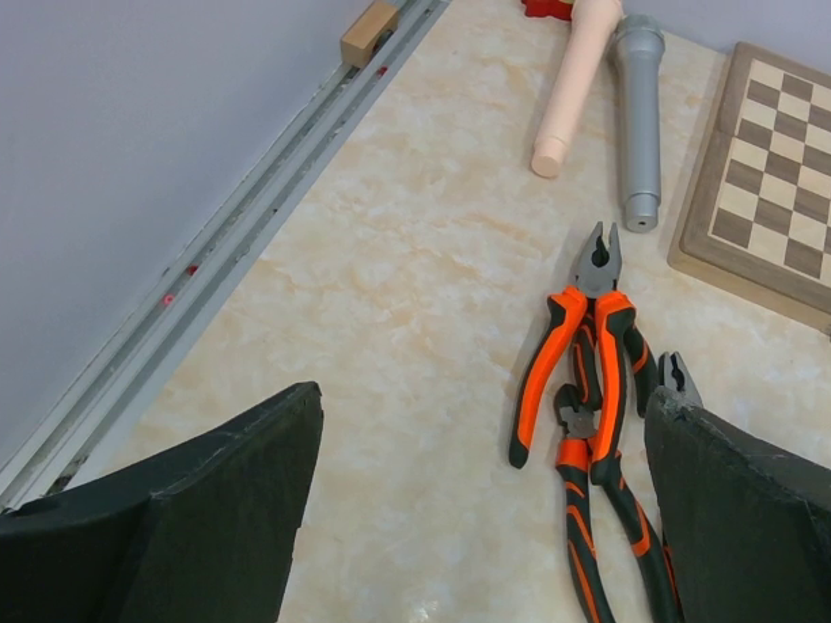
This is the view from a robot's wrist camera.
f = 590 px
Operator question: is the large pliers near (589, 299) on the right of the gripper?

Yes

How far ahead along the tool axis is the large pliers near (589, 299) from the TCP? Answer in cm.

I'd say 20.1 centimeters.

